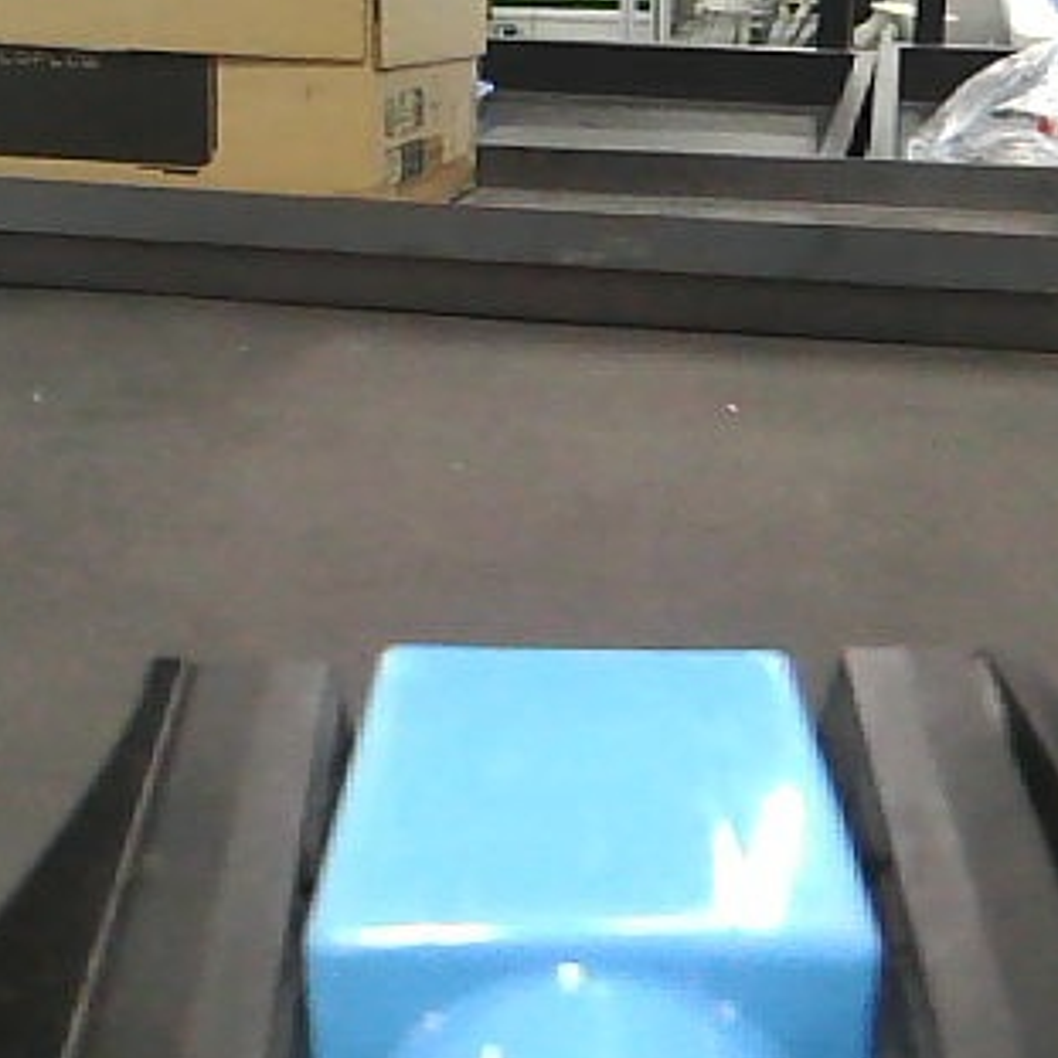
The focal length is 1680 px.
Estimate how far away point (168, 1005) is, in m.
0.082
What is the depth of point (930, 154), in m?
1.617
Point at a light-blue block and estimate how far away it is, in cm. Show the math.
Location: (597, 869)
Opposite edges: (307, 920), (875, 920)
Size in the image = 875 - 307 = 568 px
Actual size ≈ 2.9 cm
Distance from the camera = focal length · actual size / size in the image = 1680 · 2.9 / 568 = 8.6 cm
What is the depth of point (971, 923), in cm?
8.8
